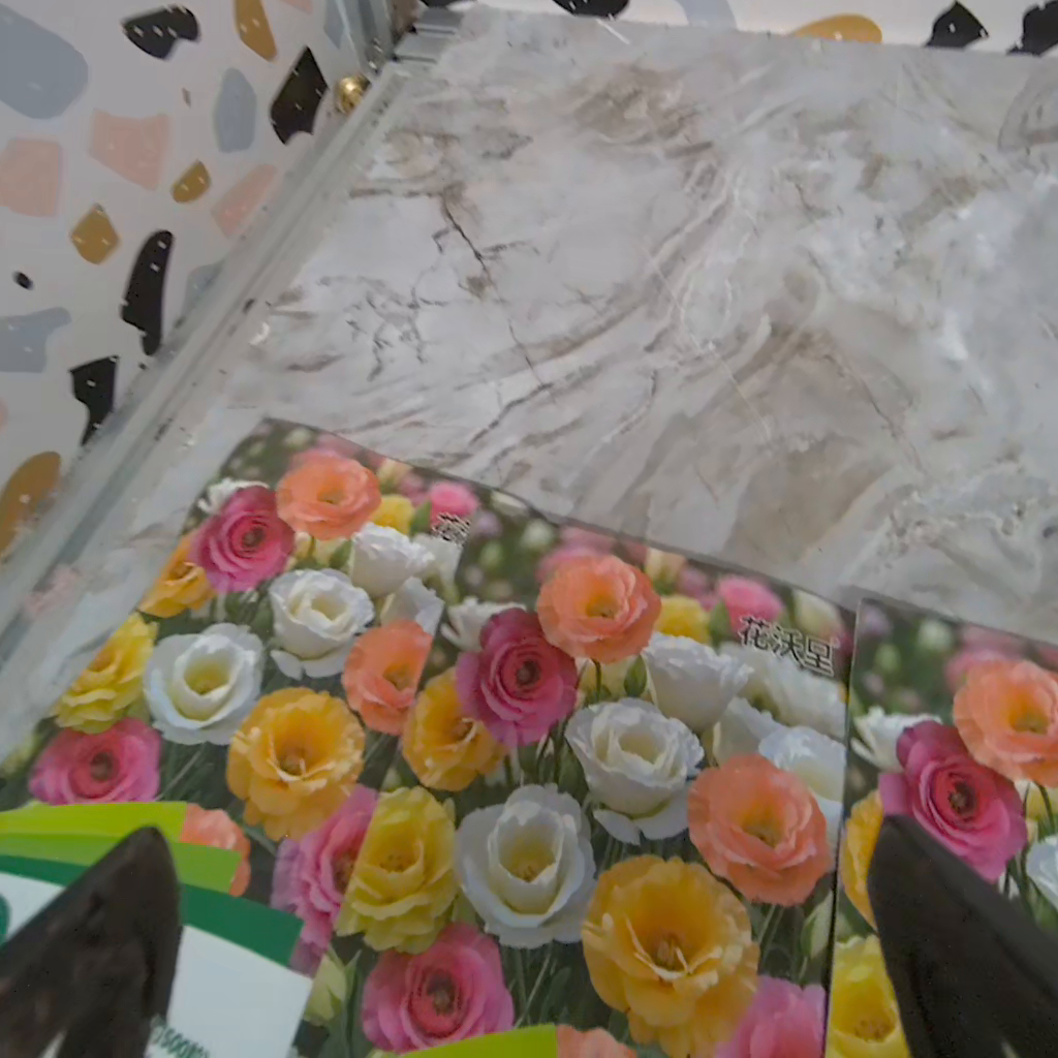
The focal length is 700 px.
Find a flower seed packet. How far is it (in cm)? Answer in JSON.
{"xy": [595, 870], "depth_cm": 17.4}
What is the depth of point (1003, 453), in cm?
23.2
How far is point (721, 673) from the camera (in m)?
0.199
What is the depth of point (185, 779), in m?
0.195
